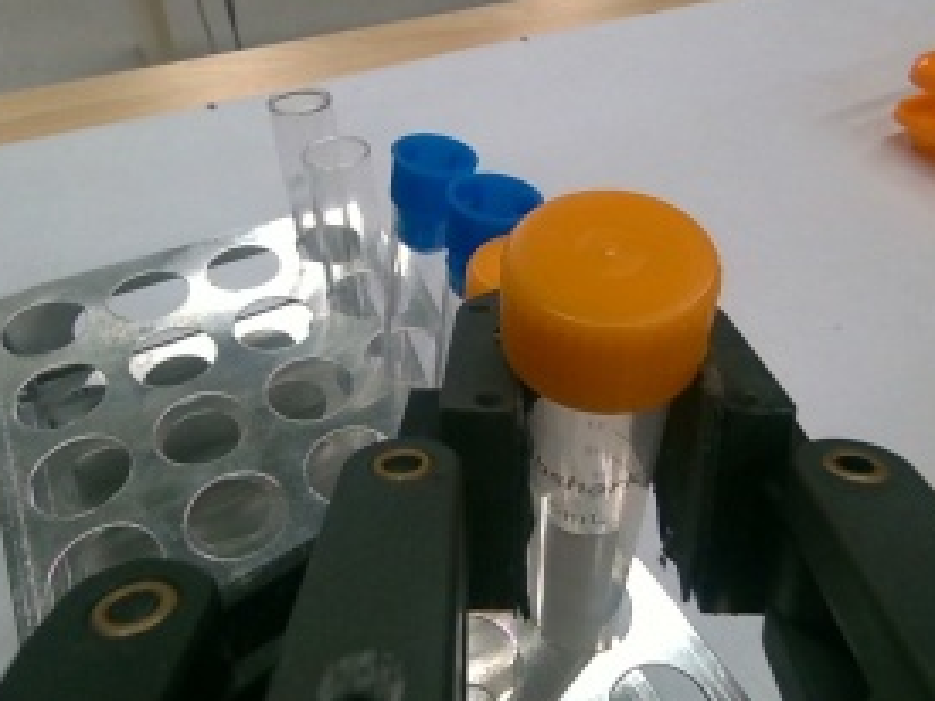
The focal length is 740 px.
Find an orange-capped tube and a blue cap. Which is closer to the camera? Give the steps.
Orange-capped tube: at (610, 260), depth ≈ 8.4 cm
Blue cap: at (433, 158), depth ≈ 13.9 cm
Comparison: 8.4 < 13.9
Closer to the camera: orange-capped tube
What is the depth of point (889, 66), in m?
0.478
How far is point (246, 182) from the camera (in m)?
0.337
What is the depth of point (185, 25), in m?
1.446
